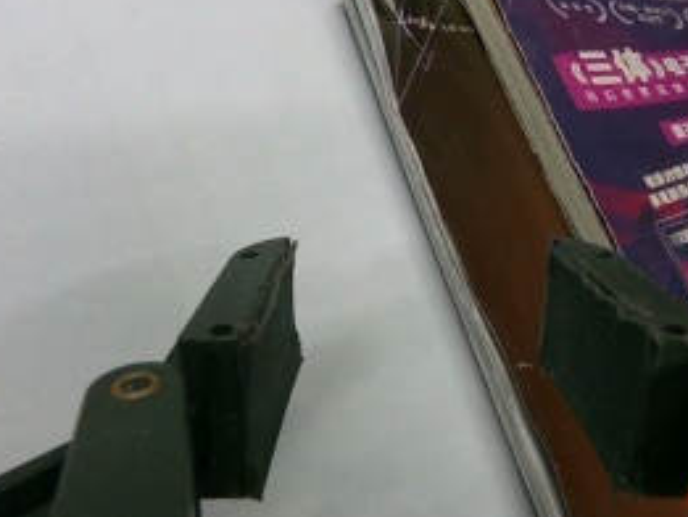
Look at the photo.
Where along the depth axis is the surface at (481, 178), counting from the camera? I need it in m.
Looks like 0.17 m.

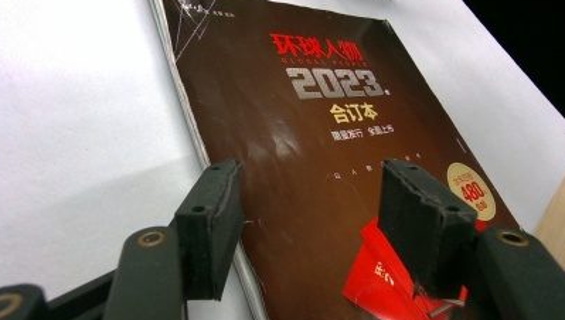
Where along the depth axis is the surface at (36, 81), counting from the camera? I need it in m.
Looks like 0.12 m.

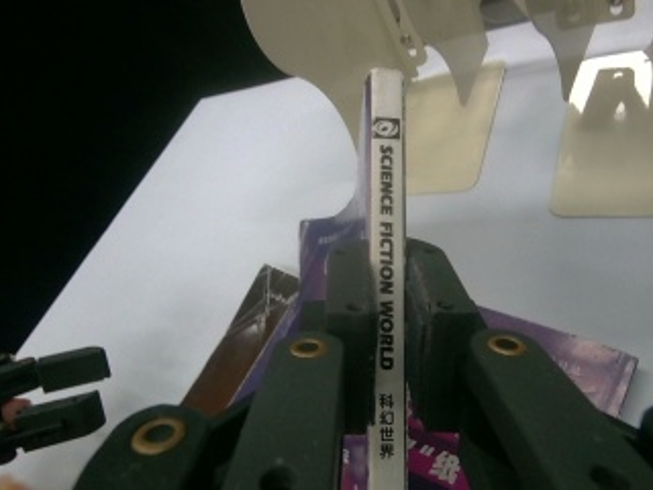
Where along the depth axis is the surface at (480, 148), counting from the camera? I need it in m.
Looks like 0.31 m.

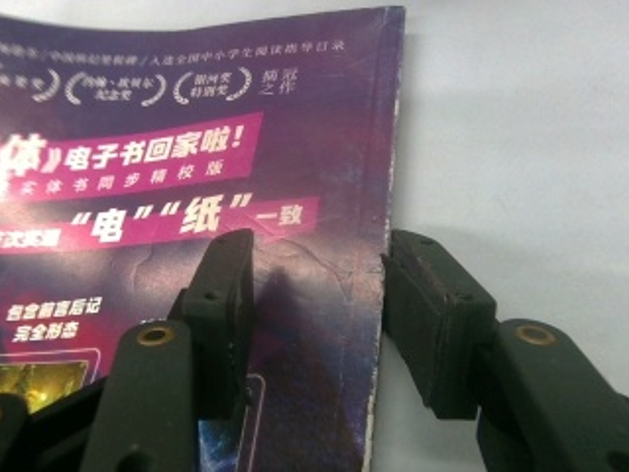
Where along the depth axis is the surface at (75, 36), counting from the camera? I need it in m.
Looks like 0.17 m.

